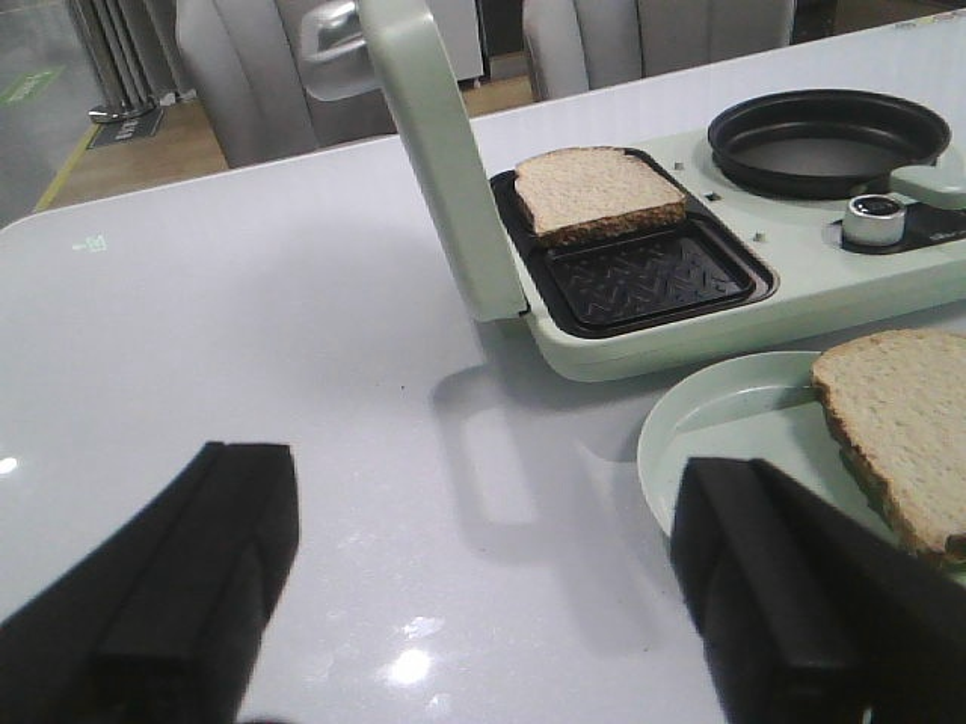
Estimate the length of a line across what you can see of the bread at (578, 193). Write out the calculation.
Physical span ~ 10.7 cm
Edges: (520, 203), (666, 180)
Apparent span = sqrt((666 - 520)**2 + (203 - 180)**2) = 148 px
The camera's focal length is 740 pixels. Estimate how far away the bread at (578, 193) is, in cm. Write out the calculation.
Distance = focal length * physical span / apparent span = 740 * 10.7 / 148 = 53.5 cm
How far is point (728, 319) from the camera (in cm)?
42.6
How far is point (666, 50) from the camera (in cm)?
136.2
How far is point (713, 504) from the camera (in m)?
0.09
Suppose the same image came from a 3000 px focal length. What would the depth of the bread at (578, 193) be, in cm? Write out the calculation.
Distance = focal length * physical span / apparent span = 3000 * 10.7 / 148 = 216.9 cm
